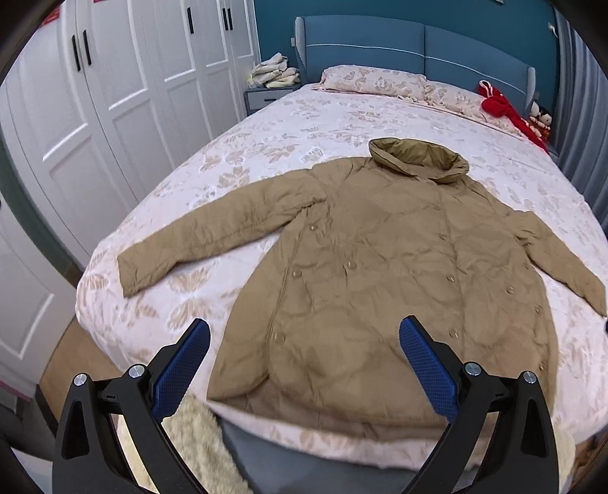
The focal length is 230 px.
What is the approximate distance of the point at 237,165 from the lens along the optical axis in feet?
1.98

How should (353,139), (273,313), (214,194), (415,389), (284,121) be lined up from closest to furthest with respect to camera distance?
1. (415,389)
2. (273,313)
3. (214,194)
4. (353,139)
5. (284,121)

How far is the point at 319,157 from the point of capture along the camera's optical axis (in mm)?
624

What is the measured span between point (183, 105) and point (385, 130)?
3.695 ft

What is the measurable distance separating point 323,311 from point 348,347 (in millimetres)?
56

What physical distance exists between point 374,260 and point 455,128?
102.1 cm

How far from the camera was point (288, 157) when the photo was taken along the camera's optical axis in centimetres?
62.6

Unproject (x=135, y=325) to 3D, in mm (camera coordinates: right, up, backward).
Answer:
(-276, -114, -296)

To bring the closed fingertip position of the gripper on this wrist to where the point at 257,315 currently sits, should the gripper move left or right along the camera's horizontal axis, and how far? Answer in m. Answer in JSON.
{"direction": "left", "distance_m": 0.061}

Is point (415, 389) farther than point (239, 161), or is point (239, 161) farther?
point (239, 161)

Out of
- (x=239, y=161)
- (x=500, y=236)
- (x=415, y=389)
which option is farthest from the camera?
(x=239, y=161)

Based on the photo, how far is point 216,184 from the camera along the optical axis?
54.0cm

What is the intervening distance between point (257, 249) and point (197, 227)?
12.9 cm

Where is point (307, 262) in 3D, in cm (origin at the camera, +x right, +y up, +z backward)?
(0.3, -1.1, -33.6)

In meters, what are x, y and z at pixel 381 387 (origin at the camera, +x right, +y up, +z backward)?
(0.078, -0.135, -0.206)

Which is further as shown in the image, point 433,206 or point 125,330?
point 433,206

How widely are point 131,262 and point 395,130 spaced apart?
932mm

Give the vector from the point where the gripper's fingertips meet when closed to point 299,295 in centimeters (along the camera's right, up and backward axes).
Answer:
(-0.8, -1.7, -16.9)

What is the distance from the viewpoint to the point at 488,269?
0.30m

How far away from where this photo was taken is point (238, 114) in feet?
5.16

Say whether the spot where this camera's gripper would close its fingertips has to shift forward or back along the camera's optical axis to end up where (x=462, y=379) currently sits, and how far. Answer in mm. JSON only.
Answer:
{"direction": "back", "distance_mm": 70}

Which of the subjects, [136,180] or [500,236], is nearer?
[500,236]

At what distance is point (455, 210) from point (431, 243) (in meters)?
0.14

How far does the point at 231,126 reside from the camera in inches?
60.74

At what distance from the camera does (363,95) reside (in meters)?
1.14

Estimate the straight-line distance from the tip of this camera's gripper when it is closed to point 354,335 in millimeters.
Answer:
146

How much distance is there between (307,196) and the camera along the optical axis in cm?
44.3
